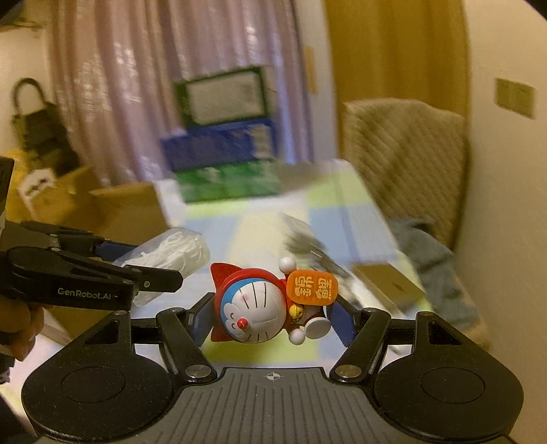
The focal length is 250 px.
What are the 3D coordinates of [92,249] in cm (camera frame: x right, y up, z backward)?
(-16.6, -1.2, -19.5)

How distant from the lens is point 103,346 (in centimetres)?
5.8

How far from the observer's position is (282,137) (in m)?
1.559

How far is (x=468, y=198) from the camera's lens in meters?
0.727

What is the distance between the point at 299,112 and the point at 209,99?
42.98 inches

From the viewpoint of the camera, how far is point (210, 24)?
1.099m

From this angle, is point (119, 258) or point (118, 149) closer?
point (119, 258)

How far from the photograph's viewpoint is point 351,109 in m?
0.624

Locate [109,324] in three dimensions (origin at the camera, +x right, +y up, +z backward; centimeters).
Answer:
(-5.6, -3.1, -7.2)

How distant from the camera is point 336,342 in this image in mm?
292

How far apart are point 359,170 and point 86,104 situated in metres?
1.926

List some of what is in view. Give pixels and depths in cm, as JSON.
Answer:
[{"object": "red-and-blue cat figurine", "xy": [254, 307], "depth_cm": 11.6}]

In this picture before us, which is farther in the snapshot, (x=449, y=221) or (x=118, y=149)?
(x=118, y=149)

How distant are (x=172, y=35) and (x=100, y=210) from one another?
1.294m

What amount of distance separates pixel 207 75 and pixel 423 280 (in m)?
0.771

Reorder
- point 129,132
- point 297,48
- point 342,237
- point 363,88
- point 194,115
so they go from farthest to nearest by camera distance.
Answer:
point 129,132 > point 297,48 > point 363,88 > point 194,115 > point 342,237

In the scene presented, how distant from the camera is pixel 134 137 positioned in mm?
1528

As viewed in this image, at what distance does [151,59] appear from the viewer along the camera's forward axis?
1.195 m
